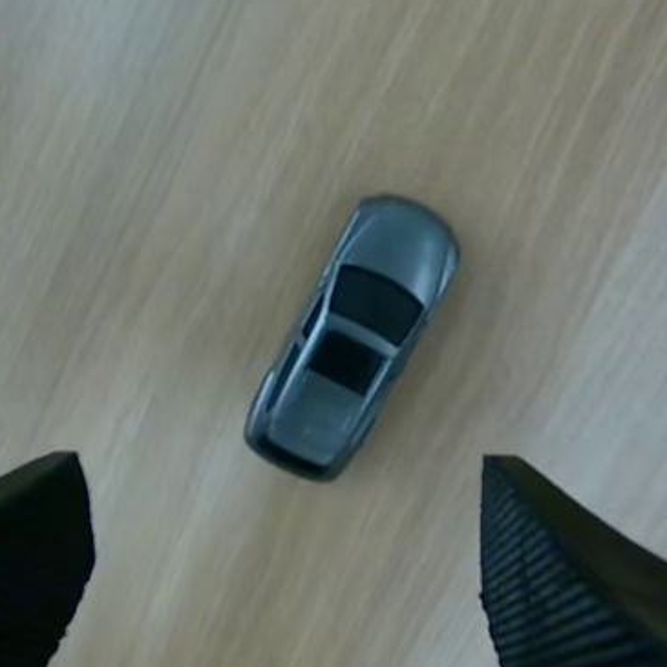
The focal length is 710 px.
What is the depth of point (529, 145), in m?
0.166
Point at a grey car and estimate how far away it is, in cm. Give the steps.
Location: (351, 342)
Edge pixels: (283, 467), (424, 206)
Size in pixels = sqrt((424 - 283)^2 + (467 - 206)^2) = 297 px
Actual size: about 6.7 cm
Distance = focal length * actual size / size in pixels = 710 * 6.7 / 297 = 16.0 cm
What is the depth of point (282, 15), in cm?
16.1
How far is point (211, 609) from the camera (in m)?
0.187
